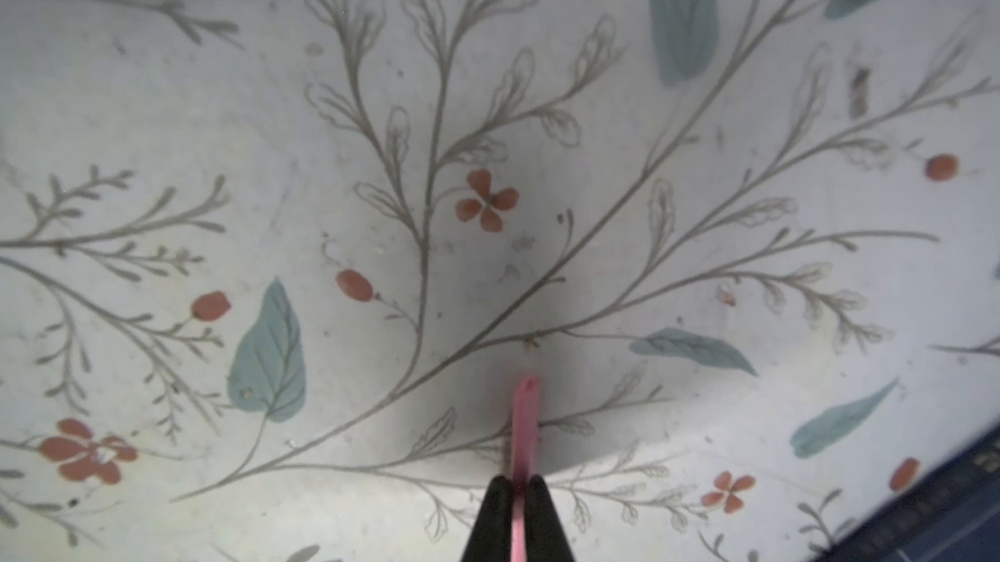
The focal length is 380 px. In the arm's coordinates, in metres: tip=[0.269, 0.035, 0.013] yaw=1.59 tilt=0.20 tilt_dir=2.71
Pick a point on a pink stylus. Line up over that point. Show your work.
Pink stylus: at (525, 397)
Spot straight below the gripper: (522, 477)
Error right in the image ~ -0.001 m
Error up in the image ~ 0.024 m
Image right, in the arm's axes = (cos(yaw), sin(yaw)) = (cos(1.59), sin(1.59)) = (-0.019, 1.000)
Image up, in the arm's axes = (-sin(yaw), cos(yaw)) = (-1.000, -0.019)
Move = error right * image right + error up * image up = -0.001 * (-0.019, 1.000) + 0.024 * (-1.000, -0.019) = (-0.024, -0.001) m
Target = tip + move = (0.269, 0.035) + (-0.024, -0.001) = (0.245, 0.034) m
Length of the move = sqrt((-0.024)**2 + (-0.001)**2) = 0.024 m
Lined up before moving (within 0.02 m)? 0.024 >= 0.02, so no
